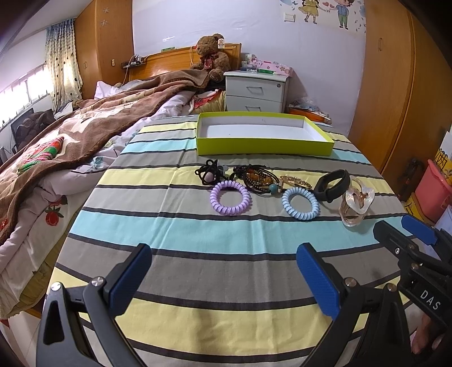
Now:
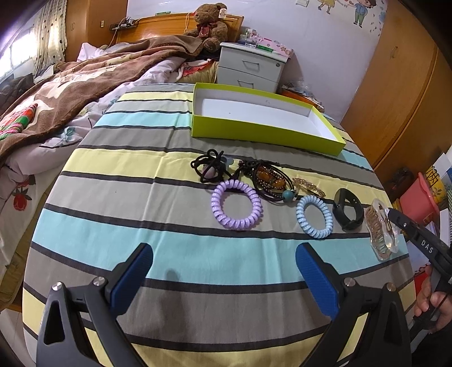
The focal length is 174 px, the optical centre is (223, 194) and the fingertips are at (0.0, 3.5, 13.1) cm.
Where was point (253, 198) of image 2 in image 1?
[243, 192]
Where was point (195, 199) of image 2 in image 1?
[199, 197]
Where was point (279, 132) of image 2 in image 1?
[271, 142]
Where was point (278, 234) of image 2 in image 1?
[265, 217]
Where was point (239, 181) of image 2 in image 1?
[232, 181]
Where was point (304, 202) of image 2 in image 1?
[289, 193]
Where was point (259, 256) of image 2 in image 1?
[247, 233]
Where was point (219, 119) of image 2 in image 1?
[218, 139]
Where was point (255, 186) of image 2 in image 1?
[246, 184]
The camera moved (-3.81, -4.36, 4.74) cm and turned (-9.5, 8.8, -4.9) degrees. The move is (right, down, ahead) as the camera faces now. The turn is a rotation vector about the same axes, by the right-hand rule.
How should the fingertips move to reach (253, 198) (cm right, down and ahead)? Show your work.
In image 1: (243, 192)
Lens distortion: small
Without the rotation = (243, 192) rotated by (9.5, -8.8, 4.9) degrees = (218, 163)
Shift in x = 218 − 253 = -35 px
Pixels from centre = 218 − 223 = -5 px
Depth = (focal length × move right − pixels from centre × move ahead) ÷ shift = (174 × (-3.81) − (-5) × 4.74) ÷ (-35) = (-662.94 − (-23.7)) ÷ (-35) = -639.24 ÷ (-35) = 18.3 cm
Right of the camera = (x − centre x) × depth ÷ focal length = (253 − 223) × 18.3 ÷ 174 = 3.2 cm
Down from the camera = (y − centre y) × depth ÷ focal length = (198 − 194) × 18.3 ÷ 174 = 0.4 cm
Offset = (right, down, depth) − fingertips = (3.2, 0.4, 18.3) − (0.0, 3.5, 13.1) = (3.2, -3.1, 5.2) cm
Is that point where the fingertips would close? no
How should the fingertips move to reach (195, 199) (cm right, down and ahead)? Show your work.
In image 1: (199, 197)
Lens distortion: small
Without the rotation = (199, 197) rotated by (9.5, -8.8, 4.9) degrees = (172, 164)
Shift in y = 164 − 199 = -35 px
Pixels from centre = 164 − 194 = -30 px
Depth = (focal length × move down − pixels from centre × move ahead) ÷ shift = (174 × (-4.36) − (-30) × 4.74) ÷ (-35) = (-758.64 − (-142.2)) ÷ (-35) = -616.44 ÷ (-35) = 17.6 cm
Right of the camera = (x − centre x) × depth ÷ focal length = (195 − 223) × 17.6 ÷ 174 = -2.8 cm
Down from the camera = (y − centre y) × depth ÷ focal length = (199 − 194) × 17.6 ÷ 174 = 0.5 cm
Offset = (right, down, depth) − fingertips = (-2.8, 0.5, 17.6) − (0.0, 3.5, 13.1) = (-2.8, -3.0, 4.5) cm
Is that point where the fingertips would close? no
